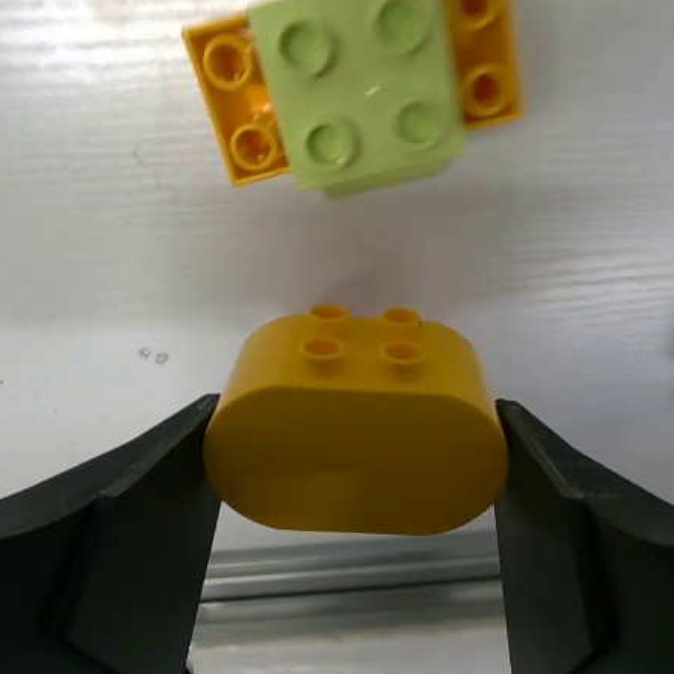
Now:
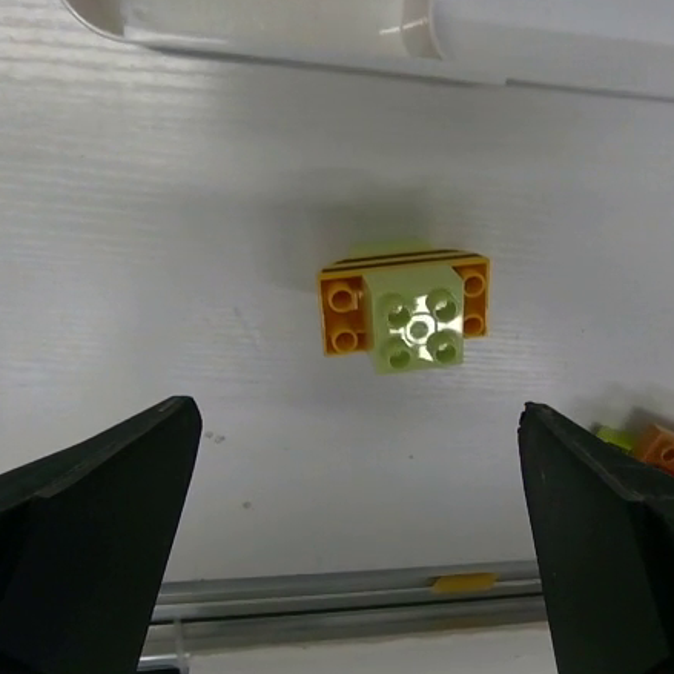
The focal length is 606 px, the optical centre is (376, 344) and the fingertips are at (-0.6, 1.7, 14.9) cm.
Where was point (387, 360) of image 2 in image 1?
[319, 161]
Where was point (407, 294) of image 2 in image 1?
[328, 19]
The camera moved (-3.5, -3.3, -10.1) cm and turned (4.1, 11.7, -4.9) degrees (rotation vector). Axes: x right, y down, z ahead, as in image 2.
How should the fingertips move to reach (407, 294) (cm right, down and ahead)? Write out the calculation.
Match in image 1: (328, 19)
Lens distortion: small
Without the rotation = (328, 19) rotated by (-4.1, -11.7, 4.9) degrees = (230, 55)
Shift in y = 55 − 294 = -239 px
Pixels from centre = 55 − 344 = -289 px
Depth = (focal length × move down − pixels from centre × move ahead) ÷ shift = (606 × (-3.3) − (-289) × (-10.1)) ÷ (-239) = (-1999.8 − 2918.9) ÷ (-239) = -4918.7 ÷ (-239) = 20.6 cm
Right of the camera = (x − centre x) × depth ÷ focal length = (407 − 376) × 20.6 ÷ 606 = 1.1 cm
Down from the camera = (y − centre y) × depth ÷ focal length = (294 − 344) × 20.6 ÷ 606 = -1.7 cm
Offset = (right, down, depth) − fingertips = (1.1, -1.7, 20.6) − (-0.6, 1.7, 14.9) = (1.7, -3.4, 5.7) cm
Between the fingers? no
